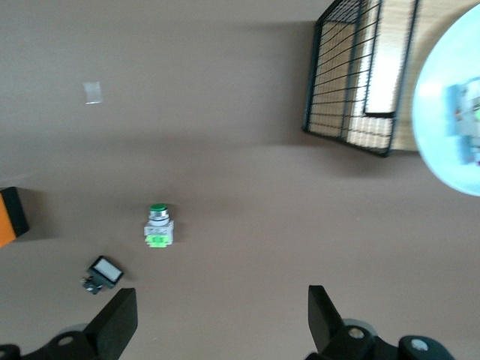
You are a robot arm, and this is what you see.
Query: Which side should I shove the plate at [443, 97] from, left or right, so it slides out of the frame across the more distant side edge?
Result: right
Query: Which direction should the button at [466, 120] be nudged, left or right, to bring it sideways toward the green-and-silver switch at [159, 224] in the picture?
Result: left
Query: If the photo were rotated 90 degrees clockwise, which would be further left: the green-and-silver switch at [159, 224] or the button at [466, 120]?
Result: the green-and-silver switch
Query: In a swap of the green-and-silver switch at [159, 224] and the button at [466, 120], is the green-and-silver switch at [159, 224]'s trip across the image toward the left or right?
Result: right
